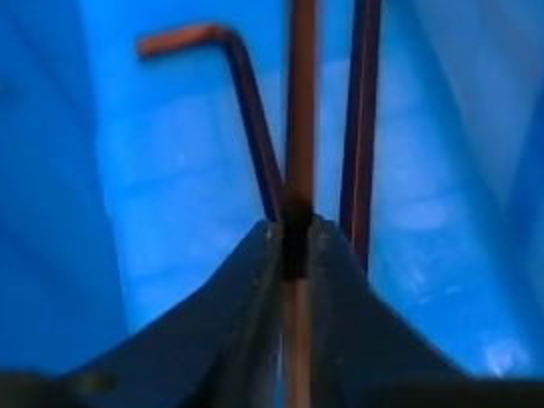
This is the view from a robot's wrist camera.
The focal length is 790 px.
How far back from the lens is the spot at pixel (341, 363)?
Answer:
8.2 cm
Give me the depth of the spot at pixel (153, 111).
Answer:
28.6 cm
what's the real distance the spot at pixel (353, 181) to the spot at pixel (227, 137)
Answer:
5.0 cm
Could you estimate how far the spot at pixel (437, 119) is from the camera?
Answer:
26.9 cm
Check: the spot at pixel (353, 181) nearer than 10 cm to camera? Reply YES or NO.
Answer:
NO
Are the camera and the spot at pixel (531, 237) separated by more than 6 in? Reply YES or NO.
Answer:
YES
